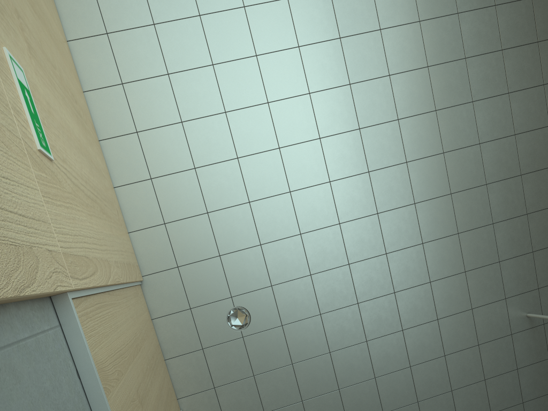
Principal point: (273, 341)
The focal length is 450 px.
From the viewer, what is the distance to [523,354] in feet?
13.2

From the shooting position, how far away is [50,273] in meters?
1.18

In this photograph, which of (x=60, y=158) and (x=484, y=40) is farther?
(x=484, y=40)

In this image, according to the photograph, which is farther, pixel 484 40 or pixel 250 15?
pixel 484 40

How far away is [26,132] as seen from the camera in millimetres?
1353

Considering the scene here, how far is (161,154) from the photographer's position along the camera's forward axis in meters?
3.25

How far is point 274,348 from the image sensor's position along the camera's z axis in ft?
11.8

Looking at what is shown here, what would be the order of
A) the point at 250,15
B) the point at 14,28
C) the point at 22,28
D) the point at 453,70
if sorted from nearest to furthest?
the point at 14,28 < the point at 22,28 < the point at 250,15 < the point at 453,70

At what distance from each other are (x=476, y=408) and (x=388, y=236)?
1.71m

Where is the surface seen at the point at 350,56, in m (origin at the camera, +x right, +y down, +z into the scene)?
(0.57, -2.12, 3.38)

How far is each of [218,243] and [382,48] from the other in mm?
1911

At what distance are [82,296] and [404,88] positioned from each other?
3.10 meters

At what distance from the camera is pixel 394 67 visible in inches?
136

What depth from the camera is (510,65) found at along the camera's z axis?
11.8 ft

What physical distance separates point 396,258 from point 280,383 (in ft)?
4.52

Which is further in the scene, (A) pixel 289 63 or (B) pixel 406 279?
(B) pixel 406 279

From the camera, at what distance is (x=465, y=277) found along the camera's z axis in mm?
3806

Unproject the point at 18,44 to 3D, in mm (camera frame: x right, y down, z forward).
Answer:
(-896, -1044, 1598)

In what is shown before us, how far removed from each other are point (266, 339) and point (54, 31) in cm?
233

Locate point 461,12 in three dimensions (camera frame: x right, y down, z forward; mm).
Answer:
(1431, -2521, 3478)

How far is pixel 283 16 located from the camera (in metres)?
3.26

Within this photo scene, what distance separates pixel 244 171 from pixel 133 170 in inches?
31.3

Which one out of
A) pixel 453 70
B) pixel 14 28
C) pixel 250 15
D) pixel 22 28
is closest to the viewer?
pixel 14 28
